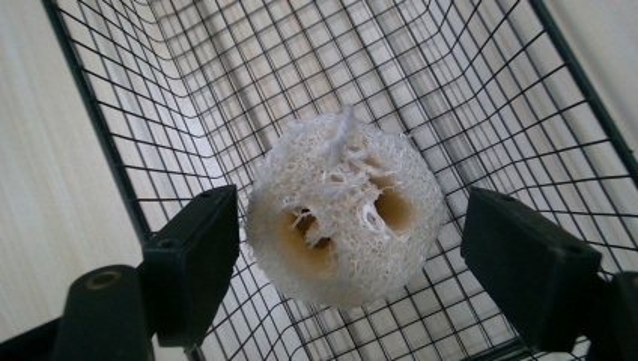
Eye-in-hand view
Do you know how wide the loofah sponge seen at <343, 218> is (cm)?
5.8 cm
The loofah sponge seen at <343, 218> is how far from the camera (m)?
0.092 m
